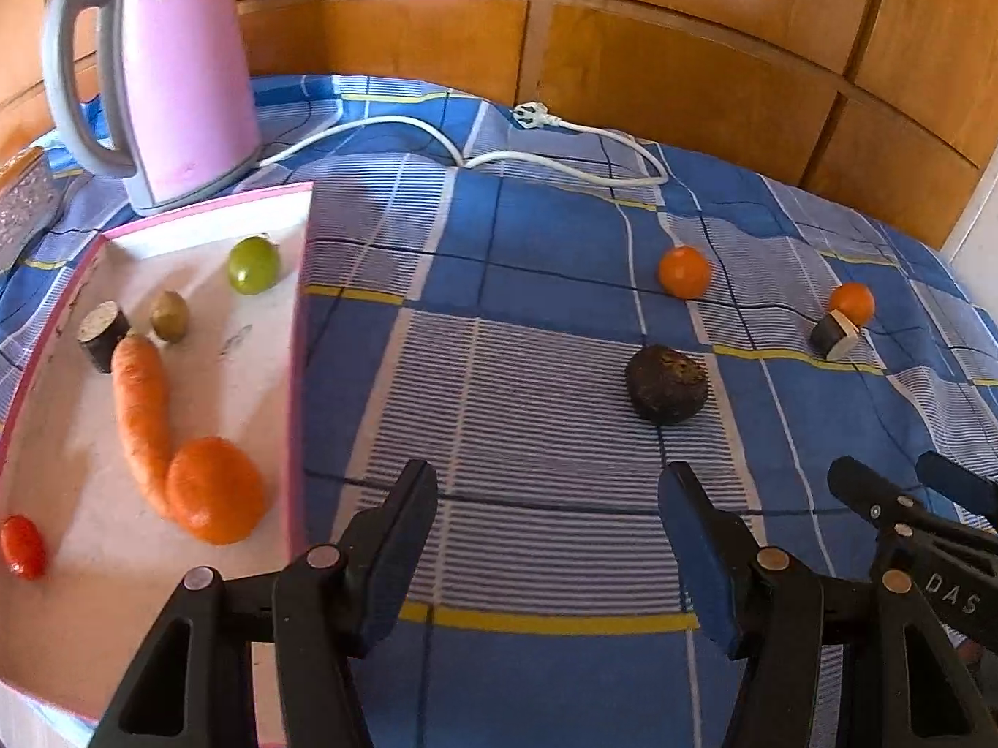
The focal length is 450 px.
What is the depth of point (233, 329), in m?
0.196
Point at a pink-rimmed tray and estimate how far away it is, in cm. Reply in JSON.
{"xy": [292, 349], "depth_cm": 15.9}
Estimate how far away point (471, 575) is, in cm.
14.4
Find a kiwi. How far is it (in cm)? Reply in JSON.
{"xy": [168, 316], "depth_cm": 17.2}
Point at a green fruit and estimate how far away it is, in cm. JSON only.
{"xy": [254, 266], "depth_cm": 19.9}
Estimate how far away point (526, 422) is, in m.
0.196
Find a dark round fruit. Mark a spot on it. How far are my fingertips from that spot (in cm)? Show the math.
Where the fingertips would meet: pixel (544, 466), depth: about 13.1 cm
Dark round fruit: pixel (667, 385), depth: about 20.2 cm
Ahead = object depth - fingertip depth = 20.2 - 13.1 = 7.1 cm
Right of the fingertips: about 5.7 cm
Down from the fingertips: about -1.8 cm
Distance = sqrt(ahead^2 + right^2 + down^2) = sqrt(7.1^2 + 5.7^2 + (-1.8)^2) = 9.3 cm
